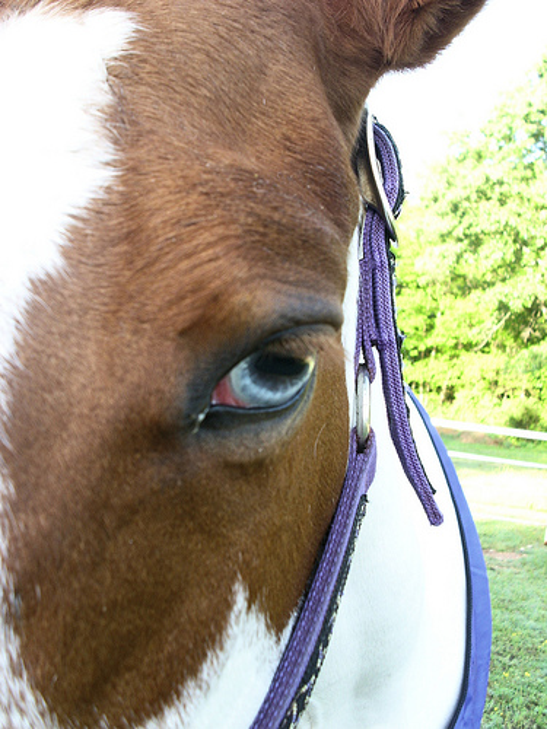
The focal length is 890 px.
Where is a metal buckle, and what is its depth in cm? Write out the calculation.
Pixel: (377, 178)
Endpoints: (365, 107), (394, 244)
Size in the image = sqrt((394 - 365)^2 + (244 - 107)^2) = 140 px
Actual size ≈ 5.5 cm
Depth = focal length * actual size / size in the image = 890 * 5.5 / 140 = 35.0 cm
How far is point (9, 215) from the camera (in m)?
0.233
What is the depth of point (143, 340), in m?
0.234
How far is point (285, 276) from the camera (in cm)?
24.8
